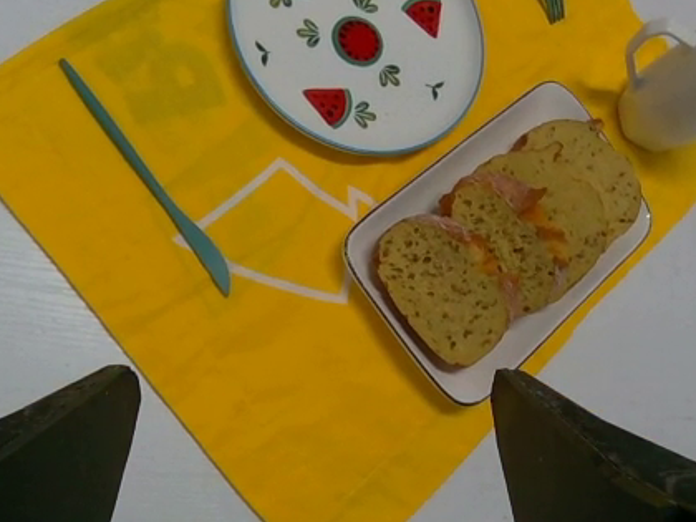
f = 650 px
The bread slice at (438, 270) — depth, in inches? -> 17.4 in
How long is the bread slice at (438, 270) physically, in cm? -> 10.6 cm
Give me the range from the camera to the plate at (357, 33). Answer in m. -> 0.499 m
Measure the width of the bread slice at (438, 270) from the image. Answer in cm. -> 7.2 cm
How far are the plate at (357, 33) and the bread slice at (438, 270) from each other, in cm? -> 20.1 cm
